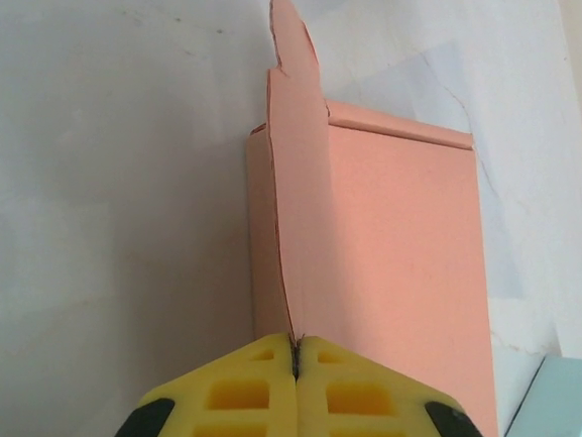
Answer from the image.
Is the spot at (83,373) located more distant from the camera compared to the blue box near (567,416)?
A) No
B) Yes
A) No
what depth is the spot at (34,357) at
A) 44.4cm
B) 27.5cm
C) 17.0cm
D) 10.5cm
D) 10.5cm
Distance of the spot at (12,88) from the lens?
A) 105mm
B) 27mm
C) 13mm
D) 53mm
A) 105mm
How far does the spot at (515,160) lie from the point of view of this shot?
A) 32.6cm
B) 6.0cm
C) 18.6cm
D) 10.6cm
A) 32.6cm
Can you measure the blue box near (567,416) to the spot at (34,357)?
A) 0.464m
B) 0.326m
B) 0.326m
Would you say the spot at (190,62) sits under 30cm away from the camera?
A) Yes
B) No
A) Yes
